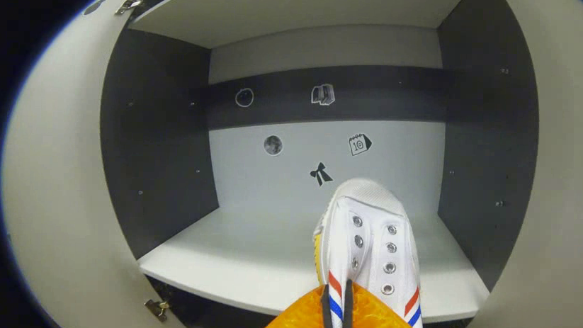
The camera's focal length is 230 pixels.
In this image, the depth of the white shoe near (371, 241) is roughly 15 centimetres.
In this image, the depth of the point at (269, 280) is roughly 24 centimetres.
In this image, the depth of the point at (465, 249) is roughly 23 centimetres.
In this image, the depth of the point at (483, 300) is roughly 13 centimetres.
In this image, the depth of the point at (262, 260) is roughly 29 centimetres.
In this image, the depth of the point at (409, 85) is roughly 36 centimetres.
